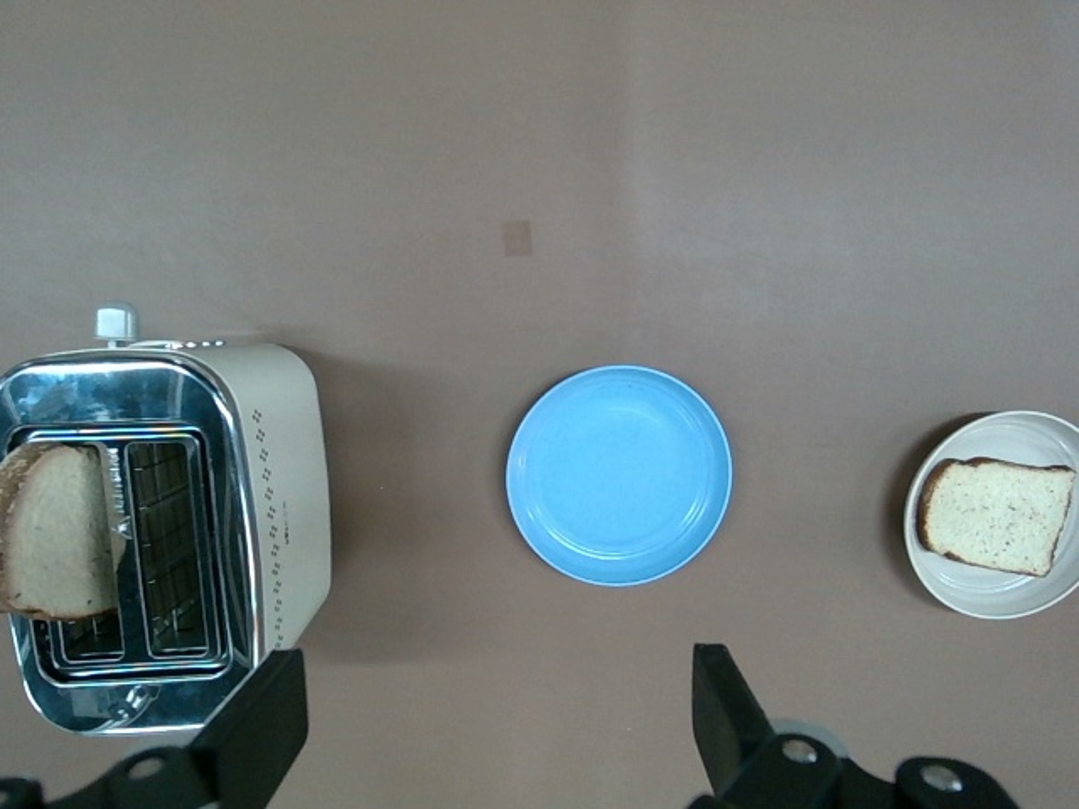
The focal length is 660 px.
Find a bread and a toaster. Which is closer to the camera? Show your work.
Bread: pixel (990, 513), depth ≈ 59.8 cm
Toaster: pixel (204, 428), depth ≈ 39.4 cm
Comparison: 39.4 < 59.8
Closer to the camera: toaster
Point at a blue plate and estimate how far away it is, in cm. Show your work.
Pixel: (619, 472)
Edges: (518, 526), (720, 425)
Span in pixels = √((720 - 518)² + (526 - 425)²) = 226 px
True span ≈ 19.9 cm
Distance from the camera = focal length × true span / span in pixels = 660 × 19.9 / 226 = 58.1 cm
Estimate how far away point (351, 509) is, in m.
0.590
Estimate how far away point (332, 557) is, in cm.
59.6
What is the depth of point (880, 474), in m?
0.607
